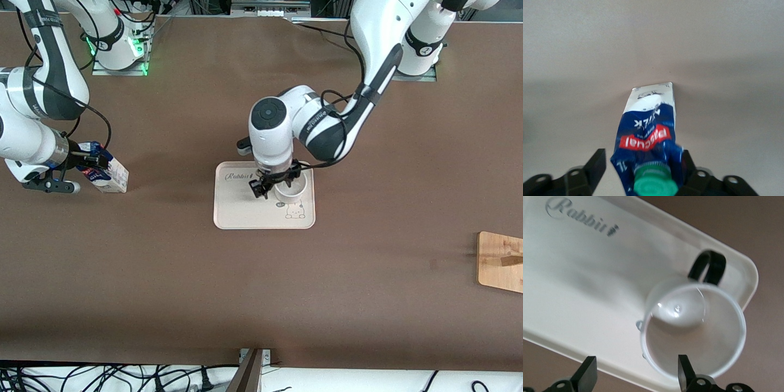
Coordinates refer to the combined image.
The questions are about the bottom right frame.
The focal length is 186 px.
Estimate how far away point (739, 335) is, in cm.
16.8
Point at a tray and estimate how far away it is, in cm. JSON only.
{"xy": [567, 271], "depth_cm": 23.3}
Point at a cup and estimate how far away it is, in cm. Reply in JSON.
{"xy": [693, 329], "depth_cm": 24.4}
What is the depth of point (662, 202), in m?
0.22
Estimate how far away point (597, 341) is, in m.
0.26
